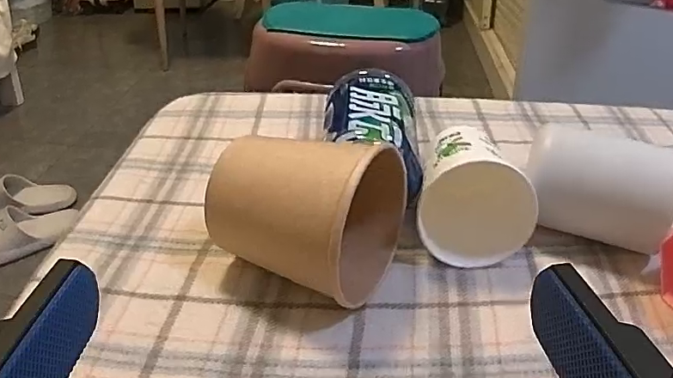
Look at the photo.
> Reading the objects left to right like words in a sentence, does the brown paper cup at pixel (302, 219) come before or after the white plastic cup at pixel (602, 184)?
before
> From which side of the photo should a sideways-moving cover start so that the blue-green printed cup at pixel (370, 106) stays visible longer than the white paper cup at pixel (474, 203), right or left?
right
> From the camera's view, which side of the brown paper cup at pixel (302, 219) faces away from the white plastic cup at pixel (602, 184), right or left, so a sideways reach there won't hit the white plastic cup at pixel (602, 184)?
left
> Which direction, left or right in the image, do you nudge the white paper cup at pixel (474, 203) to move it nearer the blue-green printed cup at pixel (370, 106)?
left
